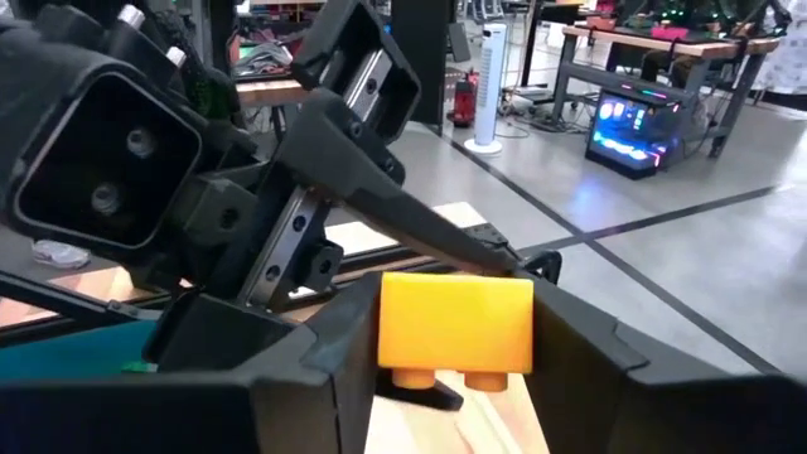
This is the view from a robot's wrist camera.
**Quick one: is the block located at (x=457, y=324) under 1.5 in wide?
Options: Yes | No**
Yes

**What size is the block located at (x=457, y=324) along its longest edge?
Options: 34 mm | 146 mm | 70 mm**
34 mm

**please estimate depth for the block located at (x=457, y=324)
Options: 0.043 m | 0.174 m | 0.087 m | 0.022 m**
0.087 m

